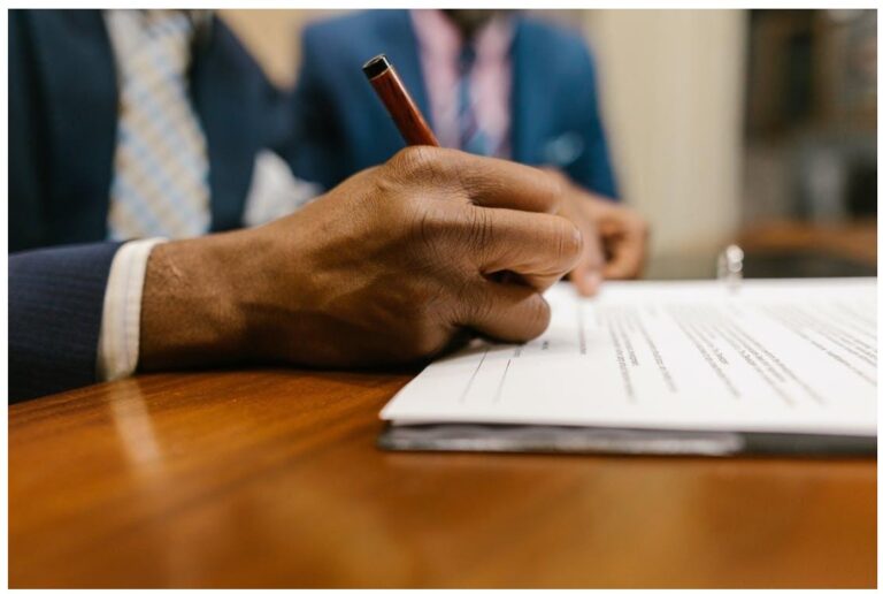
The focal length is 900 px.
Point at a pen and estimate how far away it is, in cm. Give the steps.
Location: (408, 119)
Opposite edges: (371, 59), (516, 282)
Span in pixels = √((516 - 371)² + (282 - 59)²) = 266 px
Physical span ≈ 13.0 cm
Distance = focal length · physical span / span in pixels = 900 · 13.0 / 266 = 44.0 cm
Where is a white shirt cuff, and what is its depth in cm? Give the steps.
Location: (123, 311)
Opposite edges: (109, 380), (136, 241)
Span in pixels = √((136 - 109)² + (380 - 241)²) = 142 px
Physical span ≈ 7.2 cm
Distance = focal length · physical span / span in pixels = 900 · 7.2 / 142 = 45.6 cm
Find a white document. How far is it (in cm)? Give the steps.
Location: (674, 362)
Opposite edges: (381, 413), (874, 344)
Span in pixels = √((874 - 381)² + (413 - 344)²) = 498 px
Physical span ≈ 22.1 cm
Distance = focal length · physical span / span in pixels = 900 · 22.1 / 498 = 39.9 cm
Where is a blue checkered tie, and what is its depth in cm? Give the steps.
Location: (156, 130)
Opposite edges: (150, 10), (161, 234)
Span in pixels = √((161 - 150)² + (234 - 10)²) = 224 px
Physical span ≈ 20.2 cm
Distance = focal length · physical span / span in pixels = 900 · 20.2 / 224 = 81.2 cm
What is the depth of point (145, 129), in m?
0.803
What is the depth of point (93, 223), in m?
0.730
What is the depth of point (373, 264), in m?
0.429
